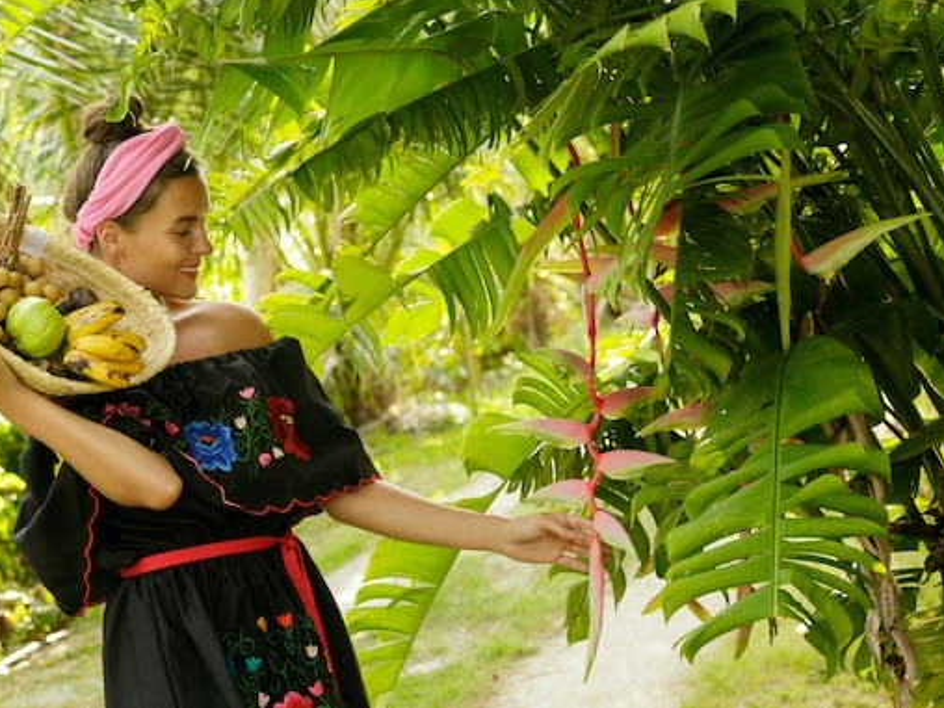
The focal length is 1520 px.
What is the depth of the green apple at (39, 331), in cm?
192.2
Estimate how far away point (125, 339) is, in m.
2.01
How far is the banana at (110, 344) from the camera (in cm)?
195.9
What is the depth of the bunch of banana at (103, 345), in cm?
196.5
